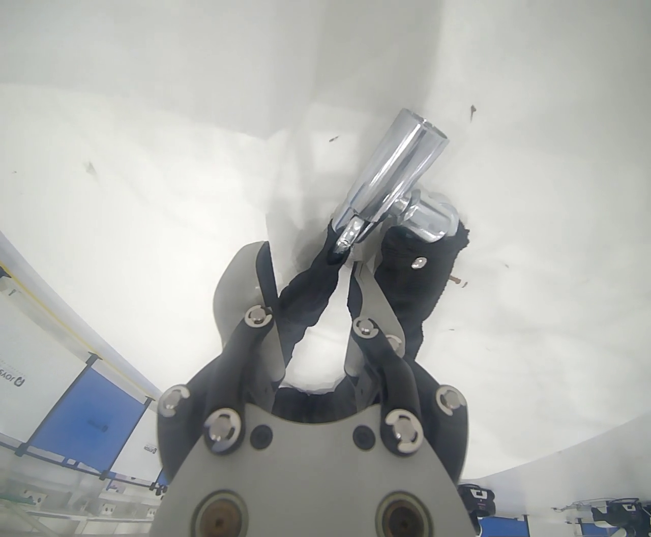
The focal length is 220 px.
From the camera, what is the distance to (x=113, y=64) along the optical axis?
0.10 metres

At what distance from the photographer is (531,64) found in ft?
0.24

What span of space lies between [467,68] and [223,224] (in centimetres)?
13.8

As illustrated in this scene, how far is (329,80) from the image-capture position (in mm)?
90

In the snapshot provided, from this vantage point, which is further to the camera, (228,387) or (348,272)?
(348,272)

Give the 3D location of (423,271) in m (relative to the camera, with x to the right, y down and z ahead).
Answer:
(0.054, 0.002, 0.111)

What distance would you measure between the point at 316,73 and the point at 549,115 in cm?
8.6

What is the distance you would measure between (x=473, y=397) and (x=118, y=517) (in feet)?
15.07

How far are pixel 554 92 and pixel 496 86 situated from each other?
0.060 feet

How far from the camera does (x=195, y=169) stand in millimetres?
127

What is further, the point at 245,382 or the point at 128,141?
the point at 128,141

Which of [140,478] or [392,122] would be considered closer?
[392,122]

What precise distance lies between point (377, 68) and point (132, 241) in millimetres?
201

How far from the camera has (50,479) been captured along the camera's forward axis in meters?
2.17

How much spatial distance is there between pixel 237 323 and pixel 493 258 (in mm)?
131

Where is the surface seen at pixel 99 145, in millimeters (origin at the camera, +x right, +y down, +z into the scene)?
(-123, -70, 131)

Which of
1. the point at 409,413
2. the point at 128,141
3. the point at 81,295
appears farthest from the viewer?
the point at 81,295

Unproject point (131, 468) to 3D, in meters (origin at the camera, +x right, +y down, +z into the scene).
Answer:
(-2.160, 2.392, 2.697)

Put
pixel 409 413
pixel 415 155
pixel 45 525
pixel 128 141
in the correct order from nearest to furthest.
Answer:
pixel 409 413 < pixel 415 155 < pixel 128 141 < pixel 45 525

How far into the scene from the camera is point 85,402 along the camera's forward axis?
235.9 centimetres

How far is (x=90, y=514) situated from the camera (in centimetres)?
250.6

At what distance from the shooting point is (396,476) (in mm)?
53

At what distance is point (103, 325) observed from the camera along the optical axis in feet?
1.02
